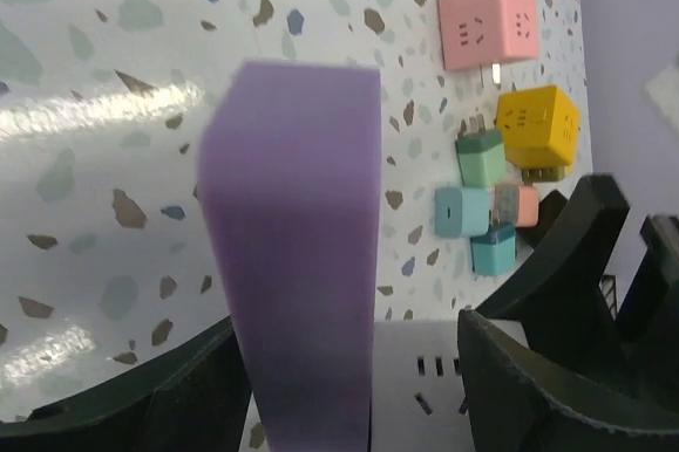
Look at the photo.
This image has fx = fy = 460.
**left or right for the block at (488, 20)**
right

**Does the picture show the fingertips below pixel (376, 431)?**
no

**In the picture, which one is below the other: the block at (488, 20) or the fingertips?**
the fingertips

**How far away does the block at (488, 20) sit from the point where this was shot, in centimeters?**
34.5

